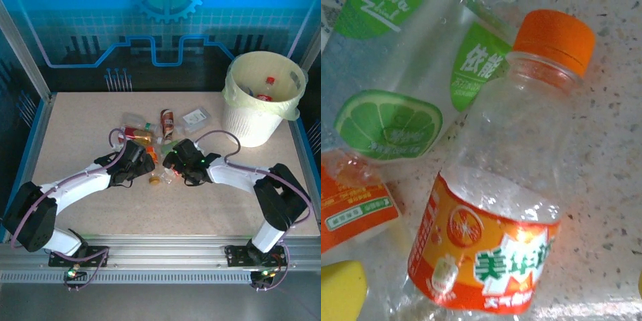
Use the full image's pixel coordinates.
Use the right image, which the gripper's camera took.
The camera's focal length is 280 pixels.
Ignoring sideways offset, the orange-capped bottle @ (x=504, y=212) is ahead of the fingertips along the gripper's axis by 1.0 centimetres.
